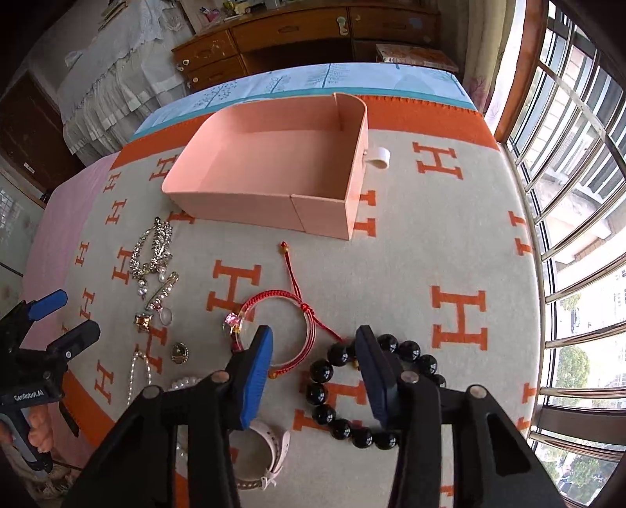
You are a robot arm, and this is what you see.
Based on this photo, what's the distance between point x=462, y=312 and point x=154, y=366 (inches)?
10.3 in.
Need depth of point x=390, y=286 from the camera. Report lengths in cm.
16.2 cm.
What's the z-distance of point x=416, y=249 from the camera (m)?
0.167 m.
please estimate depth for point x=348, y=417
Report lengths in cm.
13.7 cm.
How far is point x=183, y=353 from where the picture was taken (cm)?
16.9 cm.
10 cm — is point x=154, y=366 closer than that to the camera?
No.
